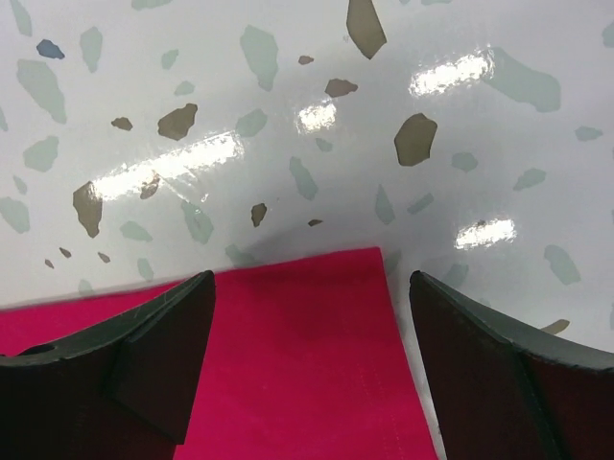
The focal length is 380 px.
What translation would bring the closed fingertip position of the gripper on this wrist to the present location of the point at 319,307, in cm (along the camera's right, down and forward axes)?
(0.4, 1.3, 1.5)

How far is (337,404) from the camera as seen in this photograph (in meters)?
0.180

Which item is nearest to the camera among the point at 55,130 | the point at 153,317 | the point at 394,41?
the point at 153,317

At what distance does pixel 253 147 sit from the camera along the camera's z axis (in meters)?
0.146

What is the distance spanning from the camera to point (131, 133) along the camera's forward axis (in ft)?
0.496

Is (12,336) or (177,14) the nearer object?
(177,14)

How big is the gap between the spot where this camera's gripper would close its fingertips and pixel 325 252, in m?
0.014

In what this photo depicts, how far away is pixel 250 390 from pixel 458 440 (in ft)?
0.364

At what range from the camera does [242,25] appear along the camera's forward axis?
0.437 feet

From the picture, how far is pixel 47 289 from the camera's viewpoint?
0.181 metres

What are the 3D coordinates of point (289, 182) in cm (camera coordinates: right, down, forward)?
(-1.0, -2.1, 14.9)

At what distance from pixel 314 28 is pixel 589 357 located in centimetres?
12.4

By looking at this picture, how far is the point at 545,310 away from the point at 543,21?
106mm

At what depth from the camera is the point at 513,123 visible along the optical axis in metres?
0.131

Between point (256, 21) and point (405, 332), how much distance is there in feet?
0.443

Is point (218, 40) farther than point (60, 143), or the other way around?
point (60, 143)

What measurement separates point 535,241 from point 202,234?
0.133 meters

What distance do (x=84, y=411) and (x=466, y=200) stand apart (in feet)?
0.432

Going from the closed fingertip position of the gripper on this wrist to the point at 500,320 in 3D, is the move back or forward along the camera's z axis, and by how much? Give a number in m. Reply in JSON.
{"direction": "back", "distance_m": 0.056}

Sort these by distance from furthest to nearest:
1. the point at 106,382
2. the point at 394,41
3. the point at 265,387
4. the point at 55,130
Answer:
1. the point at 265,387
2. the point at 55,130
3. the point at 394,41
4. the point at 106,382

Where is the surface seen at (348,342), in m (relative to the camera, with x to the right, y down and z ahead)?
(0.015, 0.047, 0.168)

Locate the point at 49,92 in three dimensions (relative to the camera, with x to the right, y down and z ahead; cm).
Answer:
(-10.7, -5.8, 15.0)

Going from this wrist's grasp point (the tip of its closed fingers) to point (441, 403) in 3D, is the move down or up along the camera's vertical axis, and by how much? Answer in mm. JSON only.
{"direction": "down", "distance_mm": 32}

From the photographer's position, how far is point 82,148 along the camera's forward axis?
156 millimetres

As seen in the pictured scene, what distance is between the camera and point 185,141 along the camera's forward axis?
149 millimetres

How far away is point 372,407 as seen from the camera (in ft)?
0.582

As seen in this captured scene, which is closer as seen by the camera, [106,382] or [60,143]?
[106,382]
